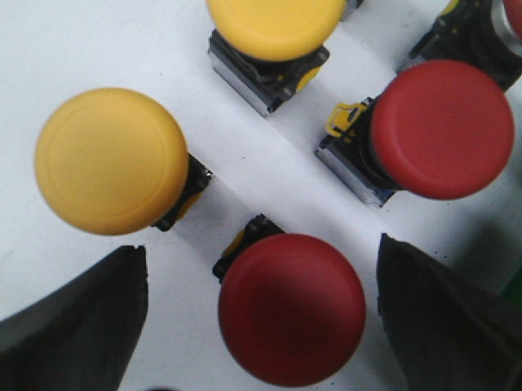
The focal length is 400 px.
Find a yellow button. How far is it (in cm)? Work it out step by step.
Location: (111, 160)
Opposite edges: (35, 161), (188, 161)
Span in the image = 188 − 35 = 153 px
Real span ≈ 3.7 cm
Depth = focal length × real span / span in the image = 400 × 3.7 / 153 = 9.7 cm
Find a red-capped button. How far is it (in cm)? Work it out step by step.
Location: (443, 124)
Opposite edges: (442, 60), (442, 198)
Span in the image = 198 − 60 = 138 px
Real span ≈ 3.7 cm
Depth = focal length × real span / span in the image = 400 × 3.7 / 138 = 10.7 cm
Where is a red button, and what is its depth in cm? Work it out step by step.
Location: (292, 309)
Opposite edges: (218, 309), (364, 309)
Span in the image = 364 − 218 = 146 px
Real span ≈ 3.7 cm
Depth = focal length × real span / span in the image = 400 × 3.7 / 146 = 10.1 cm
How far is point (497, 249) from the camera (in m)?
0.182
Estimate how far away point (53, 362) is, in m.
0.067
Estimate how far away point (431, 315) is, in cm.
8.9
